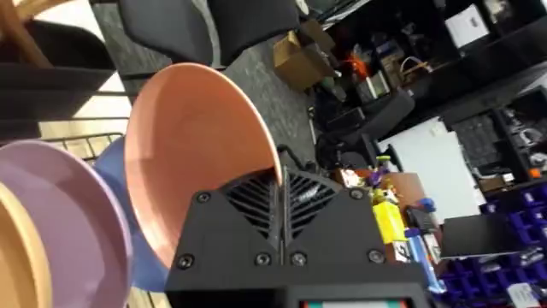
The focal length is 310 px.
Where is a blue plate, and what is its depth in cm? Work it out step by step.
Location: (150, 272)
Edges: (107, 147), (154, 291)
Span in pixels = √((154 − 107)² + (291 − 147)²) = 151 px
True span ≈ 16.0 cm
Distance from the camera = focal length × true span ÷ span in pixels = 310 × 16.0 ÷ 151 = 32.8 cm
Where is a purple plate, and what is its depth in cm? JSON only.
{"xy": [67, 198], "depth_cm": 25.0}
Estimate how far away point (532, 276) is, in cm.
255.6
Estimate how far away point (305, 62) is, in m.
3.144
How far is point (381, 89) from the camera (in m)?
3.461
